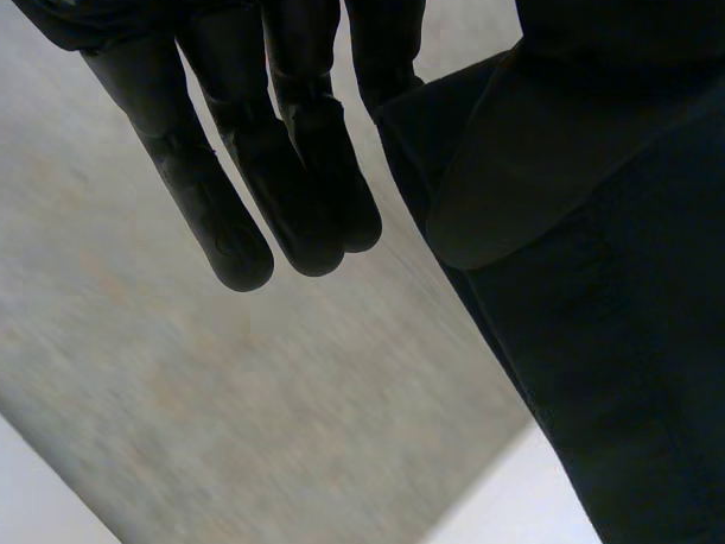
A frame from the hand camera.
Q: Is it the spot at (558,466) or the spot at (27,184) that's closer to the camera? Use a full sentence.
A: In the comparison between the spot at (558,466) and the spot at (27,184), the closer to the camera is the spot at (558,466).
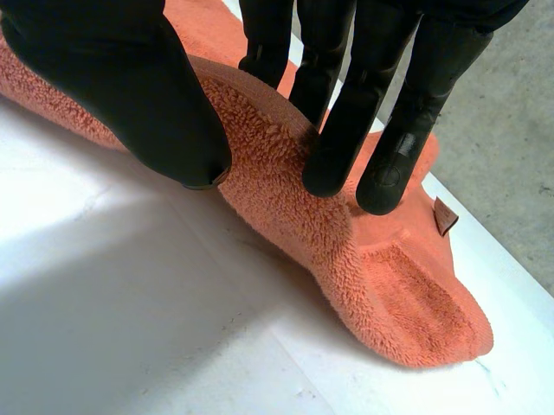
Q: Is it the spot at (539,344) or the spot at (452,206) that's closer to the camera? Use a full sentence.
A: In the comparison between the spot at (539,344) and the spot at (452,206), the closer to the camera is the spot at (539,344).
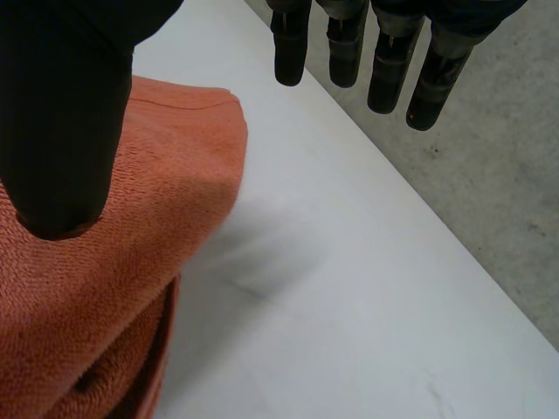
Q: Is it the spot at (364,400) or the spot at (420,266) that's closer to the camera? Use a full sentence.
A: In the comparison between the spot at (364,400) and the spot at (420,266), the closer to the camera is the spot at (364,400).
